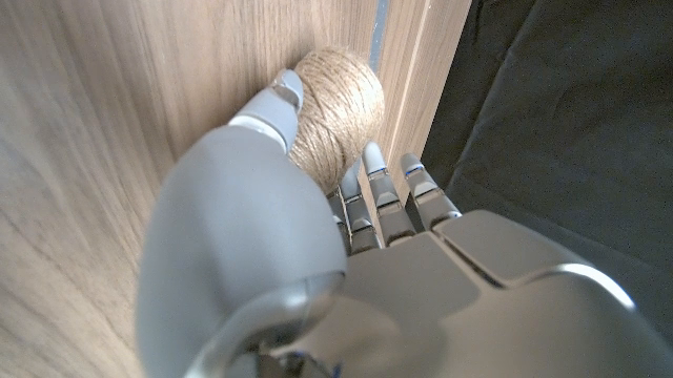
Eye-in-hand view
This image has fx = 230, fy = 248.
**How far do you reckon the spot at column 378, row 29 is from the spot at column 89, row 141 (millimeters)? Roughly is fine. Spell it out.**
two hundred thirty-seven millimetres

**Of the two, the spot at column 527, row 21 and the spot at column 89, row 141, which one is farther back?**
the spot at column 527, row 21

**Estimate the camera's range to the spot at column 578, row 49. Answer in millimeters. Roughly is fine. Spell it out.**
three hundred sixteen millimetres

